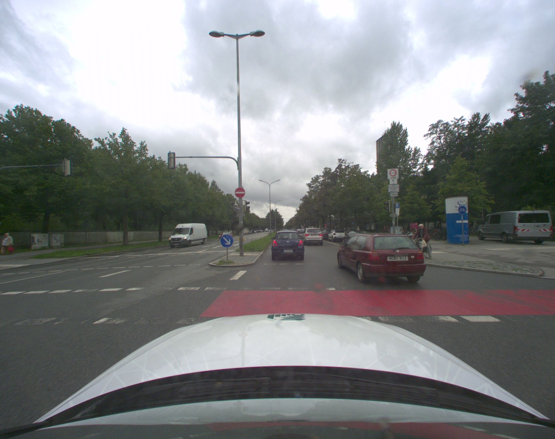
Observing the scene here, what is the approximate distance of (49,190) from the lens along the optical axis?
74.1 feet

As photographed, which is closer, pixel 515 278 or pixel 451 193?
pixel 515 278

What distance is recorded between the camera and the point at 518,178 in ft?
86.1

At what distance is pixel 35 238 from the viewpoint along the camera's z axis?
89.5ft

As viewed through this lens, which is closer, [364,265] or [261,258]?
[364,265]

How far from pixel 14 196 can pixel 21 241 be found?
483 cm

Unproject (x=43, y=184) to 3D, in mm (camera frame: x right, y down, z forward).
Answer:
(-22505, -3273, 22744)

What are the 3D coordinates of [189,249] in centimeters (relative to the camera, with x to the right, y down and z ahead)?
(-773, 265, 2038)

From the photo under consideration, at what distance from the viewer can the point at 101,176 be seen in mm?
24032

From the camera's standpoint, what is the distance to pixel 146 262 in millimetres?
12077

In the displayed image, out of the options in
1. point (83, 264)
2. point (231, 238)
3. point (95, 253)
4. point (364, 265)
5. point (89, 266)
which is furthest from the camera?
point (95, 253)

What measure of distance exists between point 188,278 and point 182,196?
27977 mm

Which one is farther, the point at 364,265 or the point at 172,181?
the point at 172,181

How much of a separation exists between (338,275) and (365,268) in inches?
62.5

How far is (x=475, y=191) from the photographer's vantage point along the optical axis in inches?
709

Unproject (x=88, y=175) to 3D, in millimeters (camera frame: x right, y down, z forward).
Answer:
(-18299, -4207, 22847)

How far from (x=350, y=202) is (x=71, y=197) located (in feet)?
107

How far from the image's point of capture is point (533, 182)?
85.6 feet

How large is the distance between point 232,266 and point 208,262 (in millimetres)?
1807

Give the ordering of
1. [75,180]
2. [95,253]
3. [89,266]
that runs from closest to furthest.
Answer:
1. [89,266]
2. [95,253]
3. [75,180]

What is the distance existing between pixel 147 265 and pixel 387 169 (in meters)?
13.2

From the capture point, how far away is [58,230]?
108ft

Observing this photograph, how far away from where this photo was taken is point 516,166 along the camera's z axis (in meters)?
21.2
